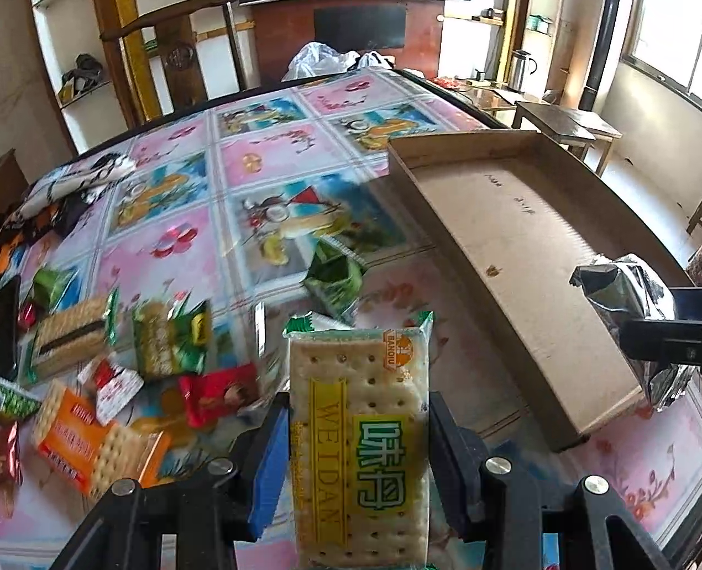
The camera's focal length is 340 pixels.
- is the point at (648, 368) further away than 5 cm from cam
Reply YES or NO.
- YES
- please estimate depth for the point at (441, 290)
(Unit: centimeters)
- Roughly 24.2 cm.
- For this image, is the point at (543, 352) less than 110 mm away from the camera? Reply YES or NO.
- NO
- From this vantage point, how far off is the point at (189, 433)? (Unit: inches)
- Looks like 6.9 in.
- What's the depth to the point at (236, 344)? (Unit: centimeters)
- Its depth is about 21.5 cm.
